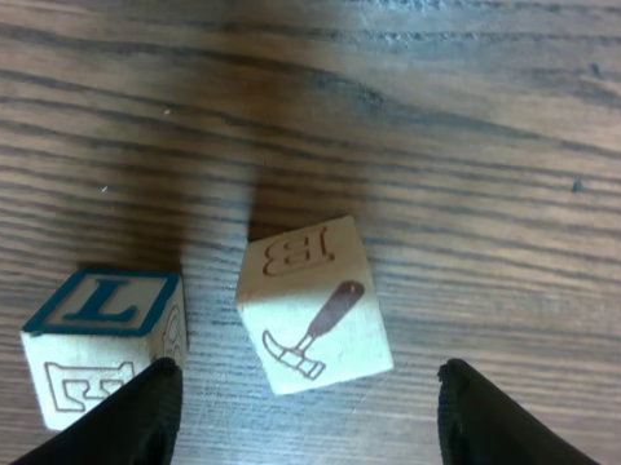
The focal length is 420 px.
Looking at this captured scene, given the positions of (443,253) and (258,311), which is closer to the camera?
(258,311)

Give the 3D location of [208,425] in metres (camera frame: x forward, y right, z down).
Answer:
(0.144, -0.035, 0.067)

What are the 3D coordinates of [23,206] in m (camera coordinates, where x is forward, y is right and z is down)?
(0.110, -0.076, -0.007)

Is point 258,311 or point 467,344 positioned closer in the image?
point 258,311

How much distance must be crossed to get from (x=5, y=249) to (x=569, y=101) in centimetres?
15.4

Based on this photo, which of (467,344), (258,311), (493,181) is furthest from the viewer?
(467,344)

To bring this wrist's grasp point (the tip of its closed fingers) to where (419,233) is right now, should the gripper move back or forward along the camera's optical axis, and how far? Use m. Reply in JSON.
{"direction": "forward", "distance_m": 0.022}

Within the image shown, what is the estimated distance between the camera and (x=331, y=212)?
0.371ft

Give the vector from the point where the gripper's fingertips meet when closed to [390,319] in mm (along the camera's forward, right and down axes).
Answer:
(33, 26, -7)

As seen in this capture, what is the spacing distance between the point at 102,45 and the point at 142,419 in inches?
3.20

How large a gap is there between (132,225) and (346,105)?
65mm

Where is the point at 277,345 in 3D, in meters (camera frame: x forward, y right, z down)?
(0.093, -0.007, 0.025)

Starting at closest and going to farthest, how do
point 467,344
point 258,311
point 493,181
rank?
point 258,311 → point 493,181 → point 467,344

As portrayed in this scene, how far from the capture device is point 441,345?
133 mm

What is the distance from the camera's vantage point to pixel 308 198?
0.366ft

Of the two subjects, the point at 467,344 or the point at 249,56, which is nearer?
the point at 249,56

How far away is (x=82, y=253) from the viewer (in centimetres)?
11.6

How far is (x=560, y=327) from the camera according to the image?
13.1cm

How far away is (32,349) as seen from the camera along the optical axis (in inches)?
3.64

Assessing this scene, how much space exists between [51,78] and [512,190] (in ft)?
0.390

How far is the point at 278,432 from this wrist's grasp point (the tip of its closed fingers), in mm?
62

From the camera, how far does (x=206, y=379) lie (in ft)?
0.444

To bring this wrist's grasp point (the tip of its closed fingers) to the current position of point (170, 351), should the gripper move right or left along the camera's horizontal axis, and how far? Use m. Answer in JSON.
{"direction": "left", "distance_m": 0.034}

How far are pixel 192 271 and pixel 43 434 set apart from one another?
0.286 feet

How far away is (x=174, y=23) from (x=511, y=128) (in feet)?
0.279

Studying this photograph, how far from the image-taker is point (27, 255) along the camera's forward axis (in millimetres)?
116

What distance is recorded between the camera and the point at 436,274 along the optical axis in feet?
0.402
